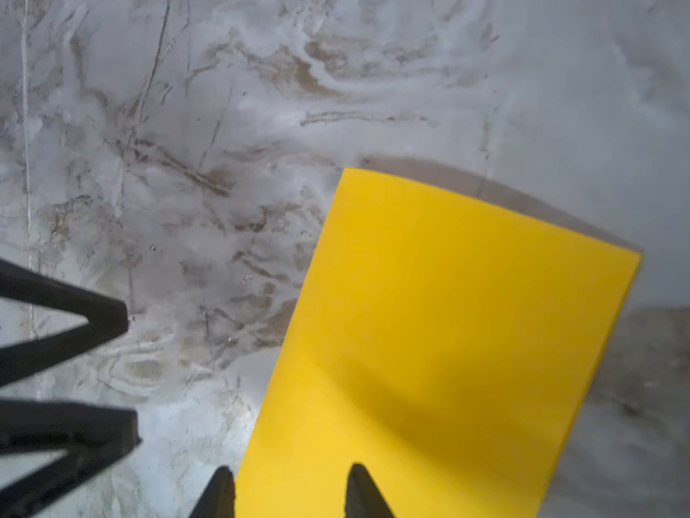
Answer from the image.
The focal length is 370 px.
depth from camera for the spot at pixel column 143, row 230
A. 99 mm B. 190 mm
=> B.
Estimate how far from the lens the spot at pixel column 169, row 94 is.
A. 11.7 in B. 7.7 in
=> B.
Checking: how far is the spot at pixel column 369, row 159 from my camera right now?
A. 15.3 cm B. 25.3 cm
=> A.
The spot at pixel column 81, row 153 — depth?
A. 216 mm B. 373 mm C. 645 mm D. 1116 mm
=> A.
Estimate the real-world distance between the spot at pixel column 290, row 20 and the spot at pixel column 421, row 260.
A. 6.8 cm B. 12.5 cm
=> B.
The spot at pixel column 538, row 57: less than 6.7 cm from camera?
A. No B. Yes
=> A.
